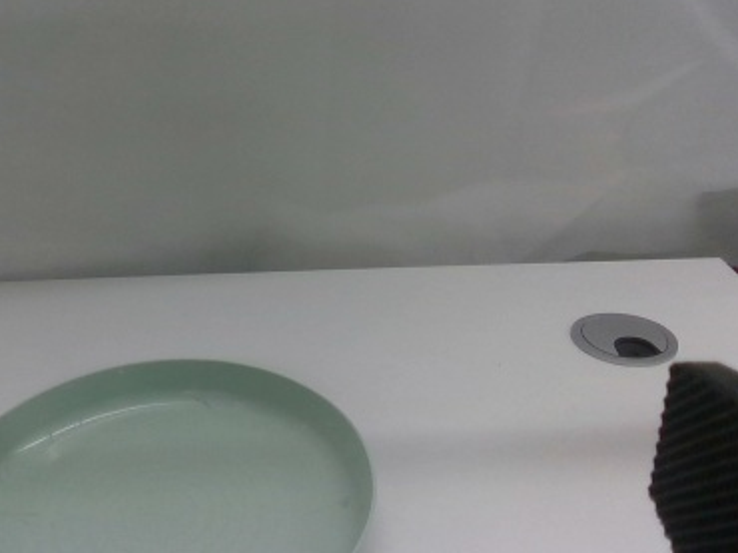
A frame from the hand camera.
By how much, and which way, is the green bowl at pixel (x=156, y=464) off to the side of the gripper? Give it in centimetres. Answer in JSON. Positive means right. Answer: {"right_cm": -5.4}
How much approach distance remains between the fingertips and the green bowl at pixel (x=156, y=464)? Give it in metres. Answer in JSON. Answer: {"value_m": 0.252}
